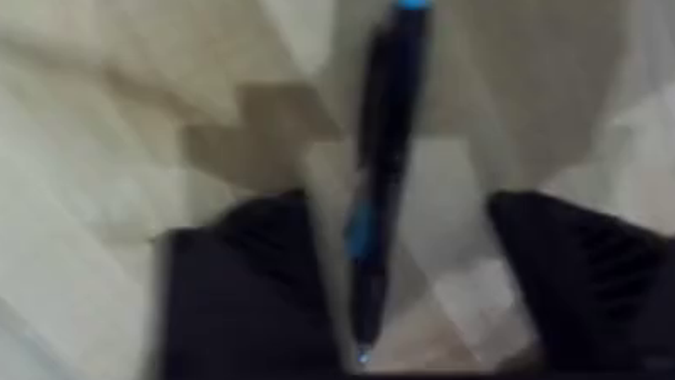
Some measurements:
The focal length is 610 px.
[INFO] the thin dark pen located at (387, 169) observed depth: 0.198 m
[INFO] the point at (63, 203) observed depth: 0.197 m
[INFO] the point at (554, 80) observed depth: 0.195 m
[INFO] the point at (75, 71) observed depth: 0.172 m
[INFO] the point at (91, 245) observed depth: 0.207 m
[INFO] the point at (329, 137) observed depth: 0.196 m
[INFO] the point at (577, 53) observed depth: 0.191 m
